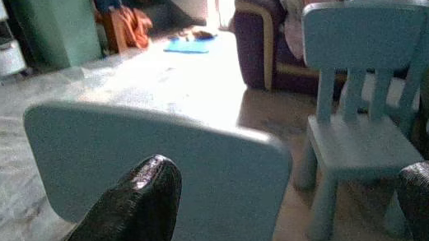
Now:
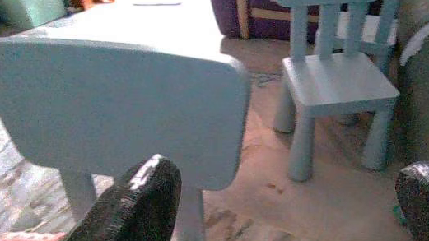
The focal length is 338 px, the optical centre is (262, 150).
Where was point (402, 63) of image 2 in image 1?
[427, 131]
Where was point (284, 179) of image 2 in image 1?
[303, 239]
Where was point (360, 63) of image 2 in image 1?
[384, 127]
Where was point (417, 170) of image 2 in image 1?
on the gripper
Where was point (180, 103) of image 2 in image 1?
[219, 177]
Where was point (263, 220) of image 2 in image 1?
out of view
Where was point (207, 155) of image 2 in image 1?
[239, 228]
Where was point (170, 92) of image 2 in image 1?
[211, 166]
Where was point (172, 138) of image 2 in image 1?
[206, 209]
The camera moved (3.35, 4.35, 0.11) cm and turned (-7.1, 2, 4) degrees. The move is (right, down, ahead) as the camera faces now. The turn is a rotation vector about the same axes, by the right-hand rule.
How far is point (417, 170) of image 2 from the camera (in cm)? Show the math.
Match in image 1: it moves with the camera, so can't triangulate
Estimated depth ≈ 9.5 cm
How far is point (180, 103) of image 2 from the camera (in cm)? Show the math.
Match in image 1: (219, 177)
Lens distortion: small
Corrected for the turn = (219, 177) rotated by (7.1, -2, -4) degrees = (208, 138)
Shift in y = 138 - 103 = 35 px
Pixels from centre = 138 - 150 = -12 px
Depth = (focal length × move down - pixels from centre × move ahead) / shift = (338 × 4.35 - (-12) × 0.11) / 35 = (1470.3 - (-1.32)) / 35 = 1471.62 / 35 = 42.0 cm
